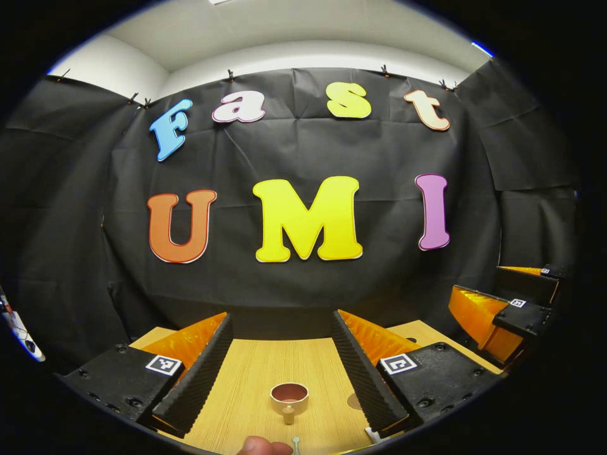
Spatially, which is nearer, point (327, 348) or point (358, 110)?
point (327, 348)

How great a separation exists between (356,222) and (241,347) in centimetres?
57.6

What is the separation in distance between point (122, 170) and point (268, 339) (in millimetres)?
931

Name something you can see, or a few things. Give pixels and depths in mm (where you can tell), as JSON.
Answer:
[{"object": "small tan cup", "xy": [289, 399]}, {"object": "wooden desktop", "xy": [257, 373], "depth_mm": 396}, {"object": "toothbrush", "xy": [295, 442]}, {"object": "coaster", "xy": [353, 400]}]

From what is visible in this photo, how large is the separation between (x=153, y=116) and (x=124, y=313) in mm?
1001

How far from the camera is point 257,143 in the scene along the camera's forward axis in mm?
612

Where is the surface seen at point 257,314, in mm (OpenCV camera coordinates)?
(-137, 305, 561)

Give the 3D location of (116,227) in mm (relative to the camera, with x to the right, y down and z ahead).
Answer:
(-686, -5, 508)

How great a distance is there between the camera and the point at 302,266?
1.902ft

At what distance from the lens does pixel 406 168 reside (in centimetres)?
60.6

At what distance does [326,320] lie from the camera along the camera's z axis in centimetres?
58.0

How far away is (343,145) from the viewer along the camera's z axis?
62.0 cm

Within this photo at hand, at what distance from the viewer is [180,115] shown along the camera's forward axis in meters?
0.615

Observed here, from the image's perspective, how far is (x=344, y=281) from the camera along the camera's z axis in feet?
1.904

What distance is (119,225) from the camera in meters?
0.515

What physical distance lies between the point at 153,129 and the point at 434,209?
1171mm
